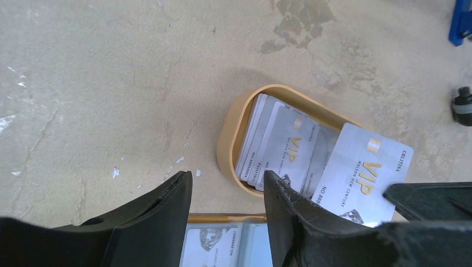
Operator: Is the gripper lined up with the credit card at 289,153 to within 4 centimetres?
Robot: no
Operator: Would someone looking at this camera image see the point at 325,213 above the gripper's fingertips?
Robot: no
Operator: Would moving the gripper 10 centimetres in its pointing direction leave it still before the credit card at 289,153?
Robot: no
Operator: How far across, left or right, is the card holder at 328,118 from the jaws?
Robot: right: 10.5 centimetres
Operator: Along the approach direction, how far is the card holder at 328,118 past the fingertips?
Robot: 10.9 centimetres
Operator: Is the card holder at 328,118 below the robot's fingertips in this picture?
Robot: no
